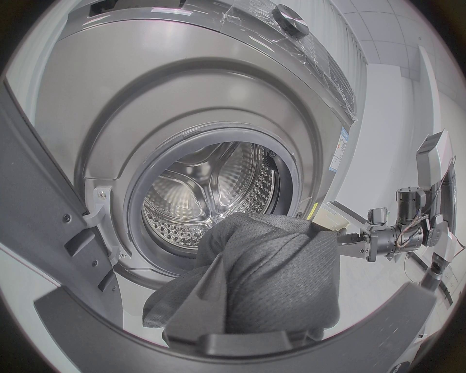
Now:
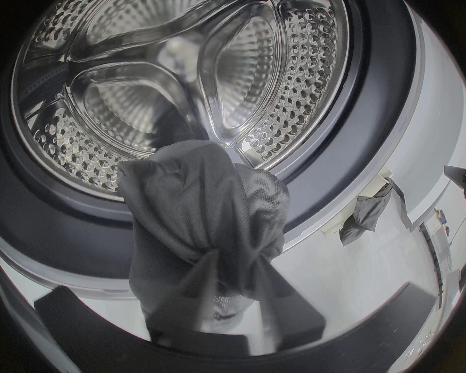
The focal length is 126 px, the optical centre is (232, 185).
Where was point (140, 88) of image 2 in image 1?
[173, 182]
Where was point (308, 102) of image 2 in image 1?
[266, 196]
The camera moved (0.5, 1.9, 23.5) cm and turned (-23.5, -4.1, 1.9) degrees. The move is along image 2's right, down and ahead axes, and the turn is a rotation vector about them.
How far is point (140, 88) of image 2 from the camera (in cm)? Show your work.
Match in image 1: (173, 182)
Lens distortion: too large to triangulate
Depth by eye ≈ 17.9 cm
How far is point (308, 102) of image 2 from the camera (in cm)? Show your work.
Match in image 1: (266, 196)
Lens distortion: too large to triangulate
Depth by eye ≈ 20.6 cm
